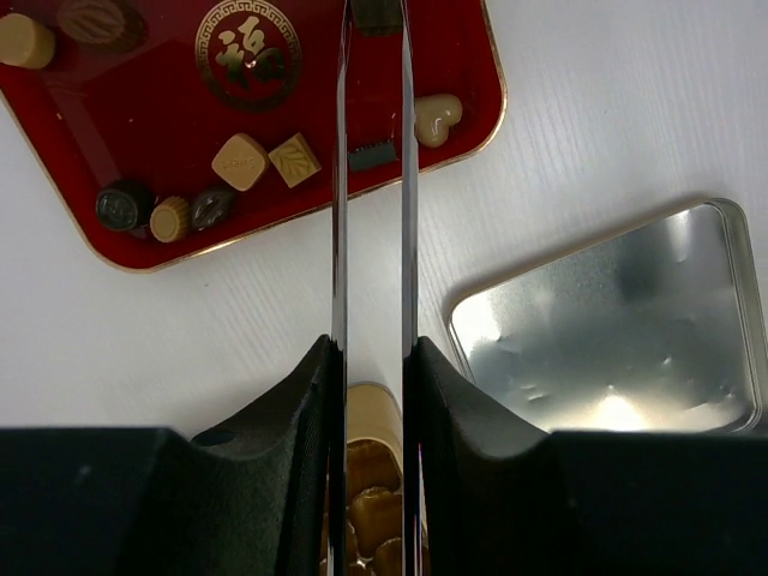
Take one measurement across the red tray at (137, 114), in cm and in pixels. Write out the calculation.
True size ≈ 15.8 cm
Edges: (27, 135), (334, 135)
Apparent size = 334 - 27 = 307 px
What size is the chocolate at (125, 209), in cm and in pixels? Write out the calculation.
True size ≈ 2.8 cm
Edges: (125, 180), (125, 231)
Apparent size = 231 - 180 = 51 px
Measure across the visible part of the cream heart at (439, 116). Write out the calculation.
True size ≈ 2.6 cm
Edges: (439, 94), (439, 145)
Apparent size = 145 - 94 = 51 px
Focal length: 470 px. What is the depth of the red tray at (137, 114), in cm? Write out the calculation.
Depth = focal length * true size / apparent size = 470 * 15.8 / 307 = 24.2 cm
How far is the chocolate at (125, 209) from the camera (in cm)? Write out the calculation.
Depth = focal length * true size / apparent size = 470 * 2.8 / 51 = 25.8 cm
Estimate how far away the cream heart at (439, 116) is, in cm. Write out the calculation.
Depth = focal length * true size / apparent size = 470 * 2.6 / 51 = 24.0 cm
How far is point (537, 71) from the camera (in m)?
0.25
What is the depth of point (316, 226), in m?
0.28
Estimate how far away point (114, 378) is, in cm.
30.8
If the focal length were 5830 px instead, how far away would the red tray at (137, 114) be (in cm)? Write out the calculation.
Depth = focal length * true size / apparent size = 5830 * 15.8 / 307 = 300.0 cm
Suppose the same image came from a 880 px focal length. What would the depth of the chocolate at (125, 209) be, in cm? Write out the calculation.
Depth = focal length * true size / apparent size = 880 * 2.8 / 51 = 48.3 cm
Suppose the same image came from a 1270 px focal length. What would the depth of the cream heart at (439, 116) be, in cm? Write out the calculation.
Depth = focal length * true size / apparent size = 1270 * 2.6 / 51 = 64.7 cm
